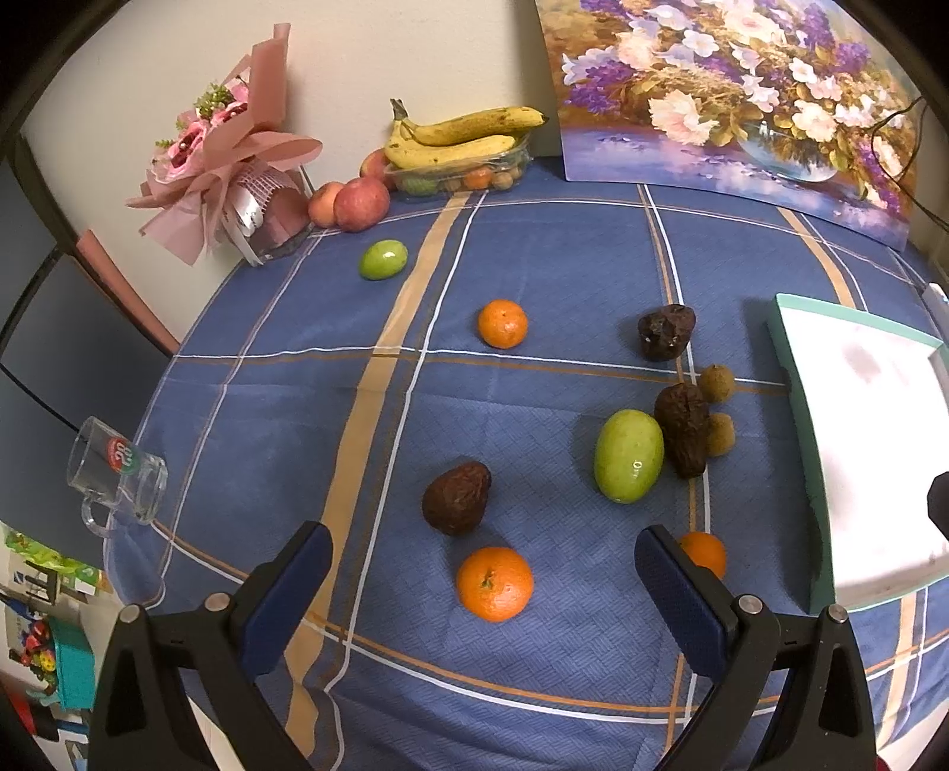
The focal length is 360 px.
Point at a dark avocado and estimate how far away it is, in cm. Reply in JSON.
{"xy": [455, 499], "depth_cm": 18.6}
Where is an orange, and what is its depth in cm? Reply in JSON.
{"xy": [494, 583], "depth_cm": 15.8}
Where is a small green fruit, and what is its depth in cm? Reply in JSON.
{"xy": [383, 260], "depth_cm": 31.9}
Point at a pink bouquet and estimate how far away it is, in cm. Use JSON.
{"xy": [235, 161], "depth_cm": 25.5}
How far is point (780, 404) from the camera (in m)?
0.19
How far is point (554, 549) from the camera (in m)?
0.19
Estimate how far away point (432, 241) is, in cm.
35.3
